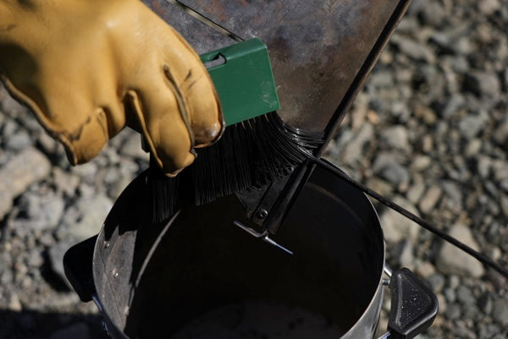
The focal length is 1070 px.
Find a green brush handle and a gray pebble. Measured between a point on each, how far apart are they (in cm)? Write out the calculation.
Green brush handle: pixel (243, 80), depth ≈ 77.0 cm
Gray pebble: pixel (458, 256), depth ≈ 112.1 cm
Offset across the image ≈ 27.0 cm
Depth offset = 112.1 - 77.0 = 35.1 cm
Distance = √(offset across the image² + depth offset²) = √(27.0² + 35.1²) = 44.3 cm
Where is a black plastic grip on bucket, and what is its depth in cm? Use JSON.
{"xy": [80, 268], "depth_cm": 87.3}
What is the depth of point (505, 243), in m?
1.135
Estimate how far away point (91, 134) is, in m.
0.723
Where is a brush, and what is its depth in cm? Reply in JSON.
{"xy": [241, 137], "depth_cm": 82.2}
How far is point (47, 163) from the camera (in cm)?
118.9
